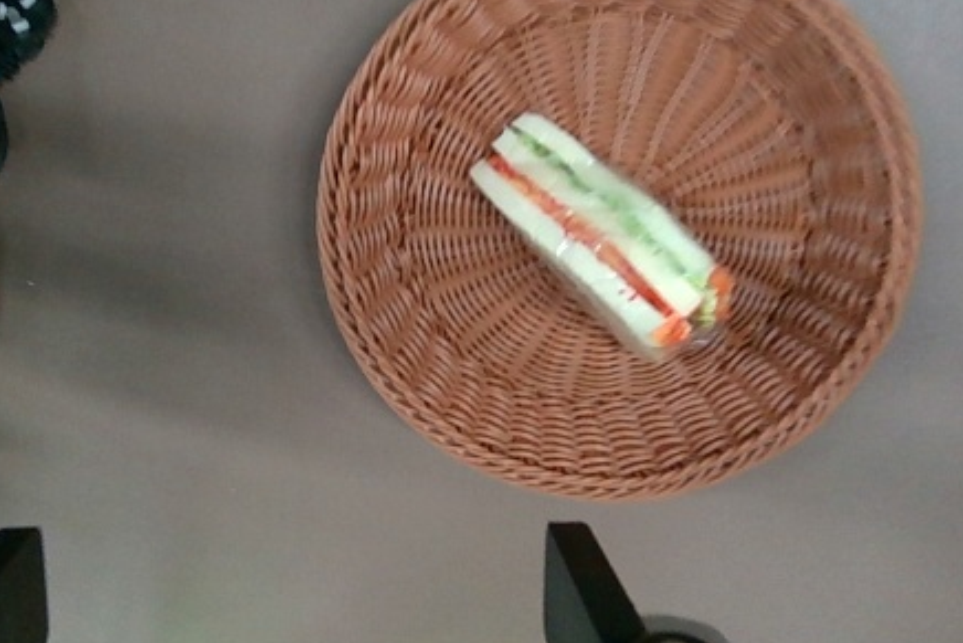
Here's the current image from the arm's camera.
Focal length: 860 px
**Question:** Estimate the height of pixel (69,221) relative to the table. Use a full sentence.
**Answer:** Measured up from the table, pixel (69,221) is at 0mm.

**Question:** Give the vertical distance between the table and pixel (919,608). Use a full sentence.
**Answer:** Measured up from the table, pixel (919,608) is at 0mm.

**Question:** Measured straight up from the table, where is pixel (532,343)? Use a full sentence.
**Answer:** Pixel (532,343) is 18mm above the table.

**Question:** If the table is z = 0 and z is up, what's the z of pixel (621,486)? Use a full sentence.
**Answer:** Measured up from the table, pixel (621,486) is at 59mm.

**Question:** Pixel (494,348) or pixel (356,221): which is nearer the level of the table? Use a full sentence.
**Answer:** Of pixel (494,348) and pixel (356,221), pixel (494,348) is lower.

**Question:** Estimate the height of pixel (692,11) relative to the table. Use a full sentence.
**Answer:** Relative to the table, the height of pixel (692,11) is 18mm.

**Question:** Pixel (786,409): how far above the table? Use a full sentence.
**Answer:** Relative to the table, the height of pixel (786,409) is 50mm.

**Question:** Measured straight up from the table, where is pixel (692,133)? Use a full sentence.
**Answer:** Measured up from the table, pixel (692,133) is at 16mm.

